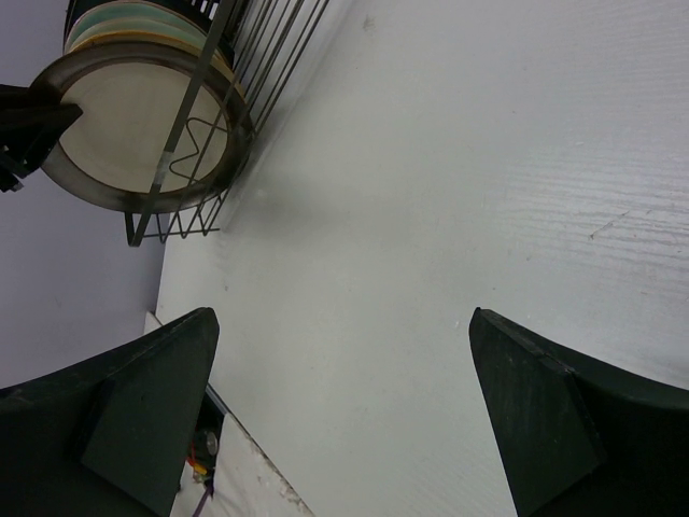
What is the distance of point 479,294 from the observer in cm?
26.5

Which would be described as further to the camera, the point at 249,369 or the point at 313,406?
the point at 249,369

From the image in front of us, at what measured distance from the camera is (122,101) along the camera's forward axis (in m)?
0.424

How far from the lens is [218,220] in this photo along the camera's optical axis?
0.594 metres

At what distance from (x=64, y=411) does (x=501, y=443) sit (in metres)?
0.107

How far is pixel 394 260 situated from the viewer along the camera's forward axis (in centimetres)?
32.4

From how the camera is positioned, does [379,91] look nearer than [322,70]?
Yes

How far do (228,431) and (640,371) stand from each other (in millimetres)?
453

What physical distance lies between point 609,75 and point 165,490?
10.30 inches

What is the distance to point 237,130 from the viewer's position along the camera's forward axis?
18.67 inches

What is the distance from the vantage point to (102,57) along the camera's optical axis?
38.5 centimetres

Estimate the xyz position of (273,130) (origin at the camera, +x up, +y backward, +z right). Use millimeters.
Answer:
(145, -489, -77)

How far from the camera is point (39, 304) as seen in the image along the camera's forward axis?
707mm

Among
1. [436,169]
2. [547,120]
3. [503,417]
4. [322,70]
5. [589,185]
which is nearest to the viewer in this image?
[503,417]

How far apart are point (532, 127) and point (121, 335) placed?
0.800 m

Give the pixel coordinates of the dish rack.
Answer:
(275, 55)

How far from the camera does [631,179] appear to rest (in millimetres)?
204

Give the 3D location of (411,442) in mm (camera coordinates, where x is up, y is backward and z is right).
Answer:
(-130, -297, 50)
